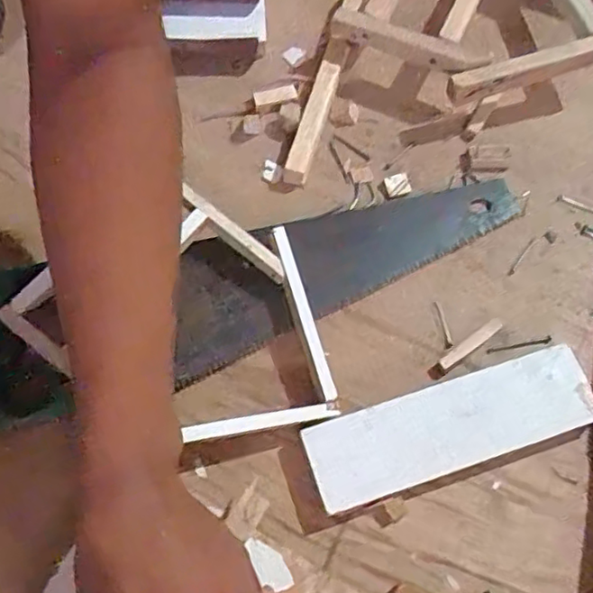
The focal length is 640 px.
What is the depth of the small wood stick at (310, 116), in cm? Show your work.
Edge pixels: (333, 64), (290, 185)
True size ≈ 10.9 cm
Size in pixels = √((333 − 290)² + (185 − 64)²) = 128 px
Distance from the camera = focal length × true size ÷ size in pixels = 640 × 10.9 ÷ 128 = 54.5 cm
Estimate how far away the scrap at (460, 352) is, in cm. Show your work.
Edge pixels: (429, 376), (500, 320)
True size ≈ 6.7 cm
Size in pixels = √((500 − 429)² + (376 − 320)²) = 90 px
Distance from the camera = focal length × true size ÷ size in pixels = 640 × 6.7 ÷ 90 = 47.6 cm
